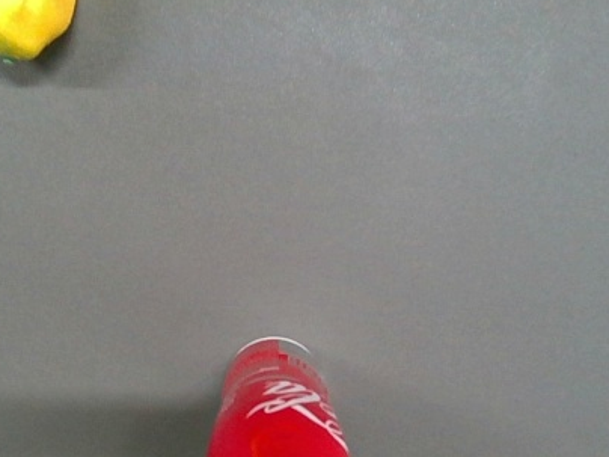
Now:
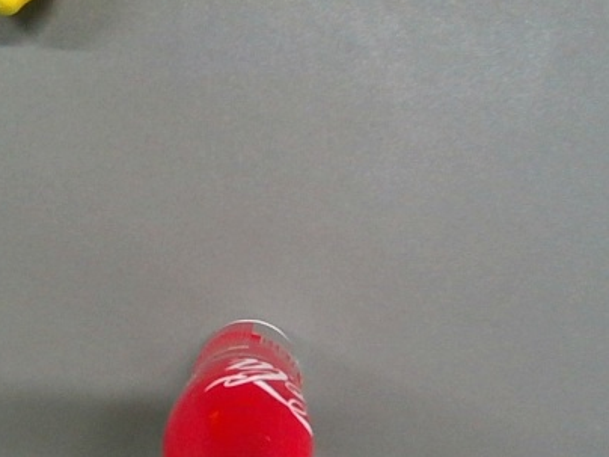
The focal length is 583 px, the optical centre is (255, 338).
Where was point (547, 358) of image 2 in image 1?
[558, 361]
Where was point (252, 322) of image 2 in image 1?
[276, 339]
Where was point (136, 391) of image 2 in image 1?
[163, 411]
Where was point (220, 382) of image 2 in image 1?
[260, 408]
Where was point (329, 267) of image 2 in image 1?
[344, 284]
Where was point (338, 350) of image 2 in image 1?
[356, 363]
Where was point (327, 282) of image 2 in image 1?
[344, 299]
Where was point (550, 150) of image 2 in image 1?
[553, 162]
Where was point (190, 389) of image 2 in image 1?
[229, 415]
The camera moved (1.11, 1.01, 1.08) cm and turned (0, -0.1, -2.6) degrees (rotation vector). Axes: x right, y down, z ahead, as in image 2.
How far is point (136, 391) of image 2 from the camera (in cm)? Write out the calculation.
Same point in image 1: (163, 411)
Lens distortion: small
Without the rotation = (163, 411) rotated by (0, 0.1, 2.6) degrees = (161, 407)
Parallax in x = 161 - 136 = 25 px
Pixels from centre = 161 - 255 = -94 px
Depth = (focal length * move right - pixels from centre * move ahead) / parallax = (583 * 1.11 - (-94) * 1.08) / 25 = (647.13 - (-101.52)) / 25 = 748.65 / 25 = 29.9 cm
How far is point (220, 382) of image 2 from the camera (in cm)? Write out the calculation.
Same point in image 1: (260, 408)
Lens distortion: small
Without the rotation = (260, 408) rotated by (0, 0.1, 2.6) degrees = (258, 408)
Parallax in x = 258 - 220 = 38 px
Pixels from centre = 258 - 255 = 3 px
Depth = (focal length * move right - pixels from centre * move ahead) / parallax = (583 * 1.11 - 3 * 1.08) / 38 = (647.13 - 3.24) / 38 = 643.89 / 38 = 16.9 cm
